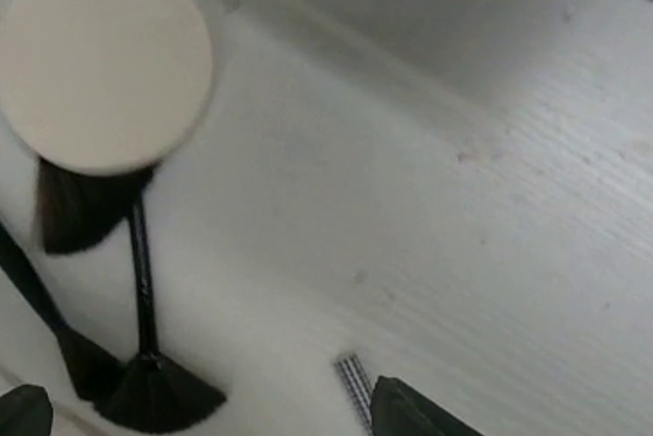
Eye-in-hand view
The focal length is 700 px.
Question: If you crop this photo from the top edge downward, is the fan brush at (158, 392) the last of the two to be cut away, compared with the round cream puff at (101, 59)?
A. no B. yes
Answer: B

Question: Swinging the camera to the left, is the fan brush at (158, 392) lost from view earlier or later than the middle of the current shot?
A. earlier B. later
Answer: B

